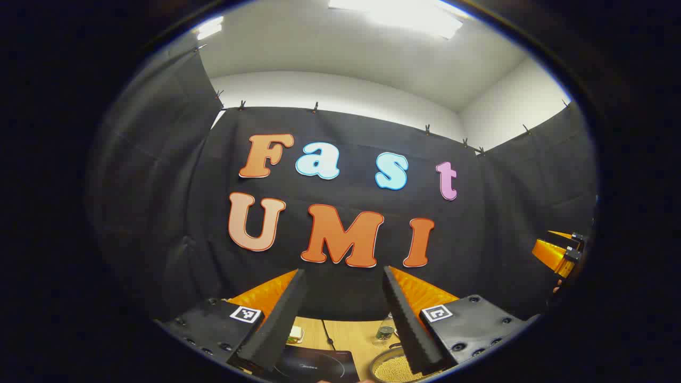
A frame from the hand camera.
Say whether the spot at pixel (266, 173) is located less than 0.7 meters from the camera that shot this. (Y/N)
N
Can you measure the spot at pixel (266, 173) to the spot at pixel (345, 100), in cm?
203.8 centimeters
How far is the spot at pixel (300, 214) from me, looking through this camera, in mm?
881 millimeters
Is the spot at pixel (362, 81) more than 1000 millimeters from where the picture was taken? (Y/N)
Y
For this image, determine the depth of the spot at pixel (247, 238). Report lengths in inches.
31.8 inches
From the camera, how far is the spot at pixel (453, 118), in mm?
2444 millimeters
